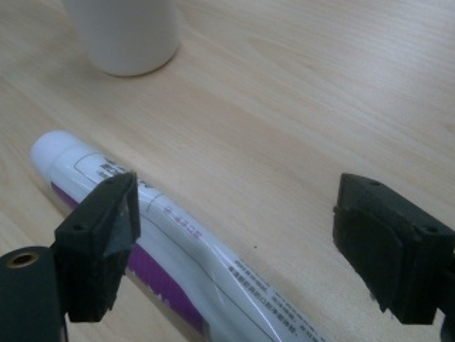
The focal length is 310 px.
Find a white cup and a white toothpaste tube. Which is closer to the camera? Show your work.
White cup: at (125, 29), depth: about 19.2 cm
White toothpaste tube: at (208, 285), depth: about 11.2 cm
Comparison: 11.2 < 19.2
Answer: white toothpaste tube
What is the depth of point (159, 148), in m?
0.186
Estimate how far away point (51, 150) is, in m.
0.151
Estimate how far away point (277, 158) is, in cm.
17.7
